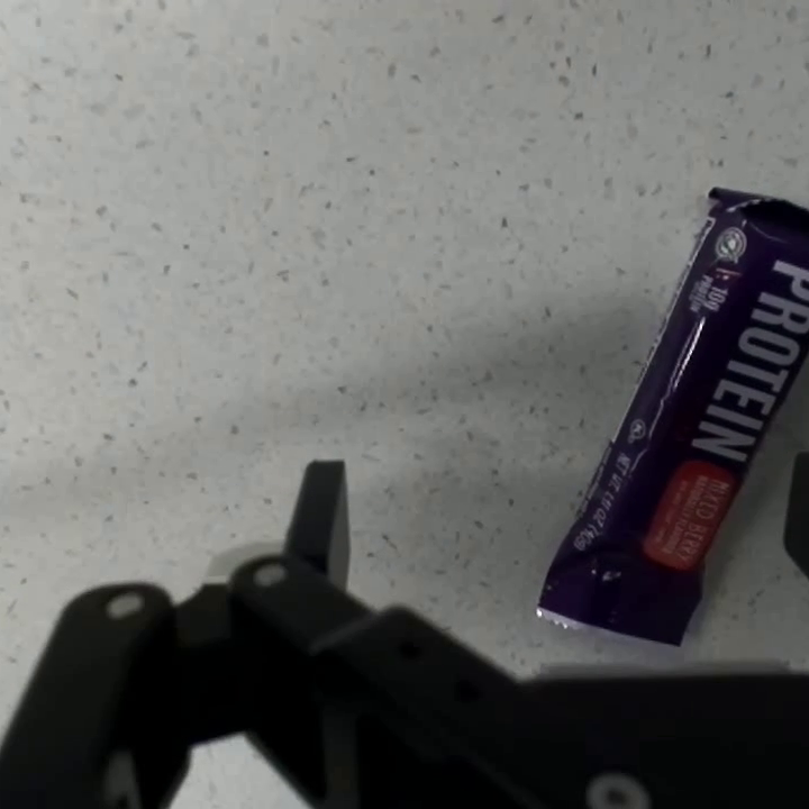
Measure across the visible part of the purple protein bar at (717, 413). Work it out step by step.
Actual span ≈ 13.5 cm
Opposite edges: (623, 634), (805, 209)
Span in pixels = sqrt((805 - 623)^2 + (634 - 209)^2) = 462 px
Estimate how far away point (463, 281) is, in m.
0.238
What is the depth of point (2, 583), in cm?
27.0
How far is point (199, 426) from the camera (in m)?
0.253
